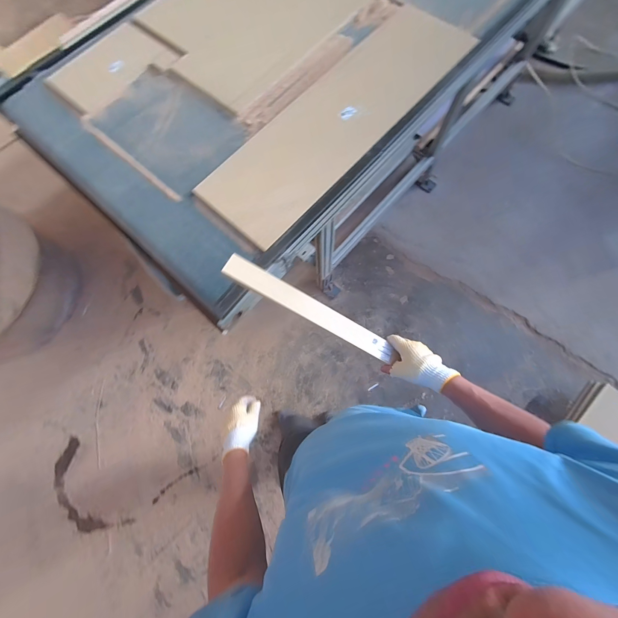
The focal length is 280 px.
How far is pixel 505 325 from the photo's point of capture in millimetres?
1508

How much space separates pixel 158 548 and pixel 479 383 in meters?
1.708

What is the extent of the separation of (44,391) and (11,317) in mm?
460

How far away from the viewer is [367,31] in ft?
3.452

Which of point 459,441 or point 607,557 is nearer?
point 607,557

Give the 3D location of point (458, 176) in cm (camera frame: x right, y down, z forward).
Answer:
(93.0, -82.4, 174.2)

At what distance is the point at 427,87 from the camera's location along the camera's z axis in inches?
43.75

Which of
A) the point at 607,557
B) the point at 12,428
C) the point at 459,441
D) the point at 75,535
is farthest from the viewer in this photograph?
the point at 12,428

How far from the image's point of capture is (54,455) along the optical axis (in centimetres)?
142.4

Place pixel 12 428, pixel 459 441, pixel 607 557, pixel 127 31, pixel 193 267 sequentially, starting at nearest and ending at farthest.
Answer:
pixel 607 557 < pixel 459 441 < pixel 193 267 < pixel 127 31 < pixel 12 428

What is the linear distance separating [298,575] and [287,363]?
129.4cm

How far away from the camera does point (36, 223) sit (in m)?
1.511

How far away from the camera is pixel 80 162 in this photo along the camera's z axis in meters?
0.984

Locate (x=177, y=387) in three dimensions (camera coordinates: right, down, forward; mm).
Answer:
(-713, 424, 1518)

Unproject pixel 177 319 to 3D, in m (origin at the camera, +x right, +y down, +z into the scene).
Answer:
(-0.756, 0.063, 1.613)

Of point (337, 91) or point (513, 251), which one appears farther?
point (513, 251)

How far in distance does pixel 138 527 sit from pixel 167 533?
143 millimetres

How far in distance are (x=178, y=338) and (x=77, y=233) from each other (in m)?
0.900

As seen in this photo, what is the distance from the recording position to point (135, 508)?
133.7 cm

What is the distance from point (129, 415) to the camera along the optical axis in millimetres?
1472

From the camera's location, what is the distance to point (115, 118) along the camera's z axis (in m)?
1.025

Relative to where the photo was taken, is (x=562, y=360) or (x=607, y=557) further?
(x=562, y=360)

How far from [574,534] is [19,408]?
7.168 ft
